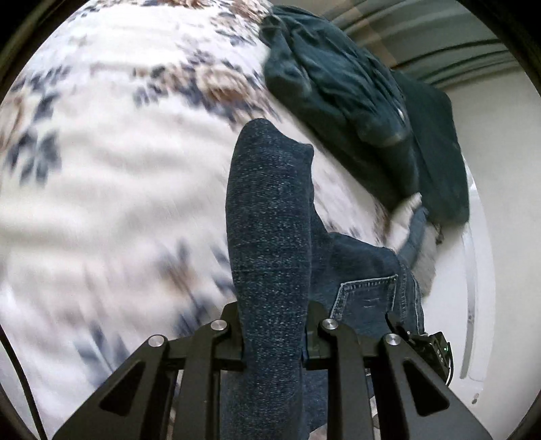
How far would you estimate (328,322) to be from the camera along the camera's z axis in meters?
0.078

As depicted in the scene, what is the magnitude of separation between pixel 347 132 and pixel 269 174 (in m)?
0.398

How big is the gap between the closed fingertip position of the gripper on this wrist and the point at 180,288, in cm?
9.9

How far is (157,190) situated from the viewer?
17.5 centimetres

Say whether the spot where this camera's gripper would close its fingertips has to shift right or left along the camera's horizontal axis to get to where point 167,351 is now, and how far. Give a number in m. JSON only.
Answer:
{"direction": "left", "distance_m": 0.040}

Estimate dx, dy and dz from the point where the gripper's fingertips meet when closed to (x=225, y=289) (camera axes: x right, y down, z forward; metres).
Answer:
(-0.049, 0.029, 0.079)

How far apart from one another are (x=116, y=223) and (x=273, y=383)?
170 millimetres

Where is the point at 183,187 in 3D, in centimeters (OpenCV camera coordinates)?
(-9.0, -4.2, 19.5)

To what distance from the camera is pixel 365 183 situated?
531 mm

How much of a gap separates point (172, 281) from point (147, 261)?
0.100 ft

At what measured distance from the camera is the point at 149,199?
0.551 feet

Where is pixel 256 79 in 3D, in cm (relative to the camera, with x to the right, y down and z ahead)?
(-2.9, -28.0, 31.3)

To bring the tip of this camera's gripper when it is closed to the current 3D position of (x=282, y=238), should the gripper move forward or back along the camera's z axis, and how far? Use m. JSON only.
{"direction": "back", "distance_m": 0.050}

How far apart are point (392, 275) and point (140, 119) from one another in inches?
13.09

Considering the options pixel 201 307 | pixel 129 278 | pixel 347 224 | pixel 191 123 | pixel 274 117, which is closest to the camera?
pixel 129 278

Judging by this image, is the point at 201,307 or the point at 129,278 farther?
the point at 201,307

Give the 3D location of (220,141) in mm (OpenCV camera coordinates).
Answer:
(-64, -109, 238)

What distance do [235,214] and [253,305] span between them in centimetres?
3.9

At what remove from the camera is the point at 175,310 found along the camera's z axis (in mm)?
167

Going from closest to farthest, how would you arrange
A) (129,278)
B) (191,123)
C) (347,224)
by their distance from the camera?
(129,278), (191,123), (347,224)

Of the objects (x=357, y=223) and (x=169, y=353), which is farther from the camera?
(x=357, y=223)

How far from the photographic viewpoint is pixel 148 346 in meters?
0.060

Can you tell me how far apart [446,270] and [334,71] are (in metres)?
0.934

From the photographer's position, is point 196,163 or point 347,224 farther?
point 347,224

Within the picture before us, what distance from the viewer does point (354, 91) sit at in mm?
387

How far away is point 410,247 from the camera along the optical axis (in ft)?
1.916

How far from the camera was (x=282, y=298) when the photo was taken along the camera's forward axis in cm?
7.5
